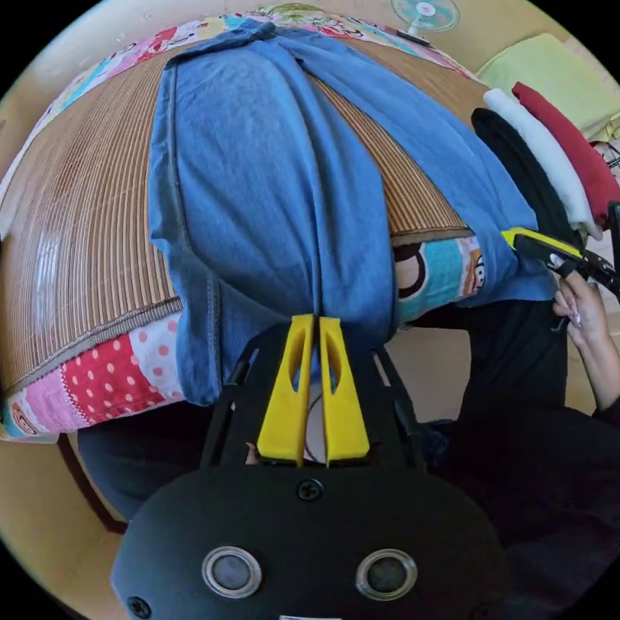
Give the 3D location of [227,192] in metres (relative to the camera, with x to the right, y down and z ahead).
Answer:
(-0.069, -0.098, 0.160)

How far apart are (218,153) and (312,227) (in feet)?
0.42

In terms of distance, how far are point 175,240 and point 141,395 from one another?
5.15 inches

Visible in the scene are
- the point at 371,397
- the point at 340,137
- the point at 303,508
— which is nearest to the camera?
the point at 303,508

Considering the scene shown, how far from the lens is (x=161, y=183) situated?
0.511ft

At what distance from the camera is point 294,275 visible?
157 mm

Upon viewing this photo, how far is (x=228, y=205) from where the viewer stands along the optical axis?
0.16m

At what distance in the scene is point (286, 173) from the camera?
0.17 m

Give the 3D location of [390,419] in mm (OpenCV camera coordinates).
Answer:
(28, 38, 67)

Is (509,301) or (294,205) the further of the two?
(509,301)

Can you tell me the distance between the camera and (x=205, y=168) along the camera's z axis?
16.5cm

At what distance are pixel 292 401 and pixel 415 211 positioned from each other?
21.4 centimetres

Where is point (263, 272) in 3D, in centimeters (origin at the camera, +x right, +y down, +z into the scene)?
(-3.4, -2.8, 15.5)

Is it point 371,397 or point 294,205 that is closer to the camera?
point 371,397

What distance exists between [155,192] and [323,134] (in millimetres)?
171

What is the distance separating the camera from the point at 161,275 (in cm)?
14.7

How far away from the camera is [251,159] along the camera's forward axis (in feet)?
0.56

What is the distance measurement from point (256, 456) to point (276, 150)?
0.756ft

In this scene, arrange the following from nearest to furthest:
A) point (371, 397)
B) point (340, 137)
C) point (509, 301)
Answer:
point (371, 397)
point (340, 137)
point (509, 301)

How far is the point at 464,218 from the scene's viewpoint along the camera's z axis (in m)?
0.21

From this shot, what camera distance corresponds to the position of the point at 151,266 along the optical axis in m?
0.15

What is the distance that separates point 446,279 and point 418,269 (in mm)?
45

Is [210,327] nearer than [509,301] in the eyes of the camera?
Yes
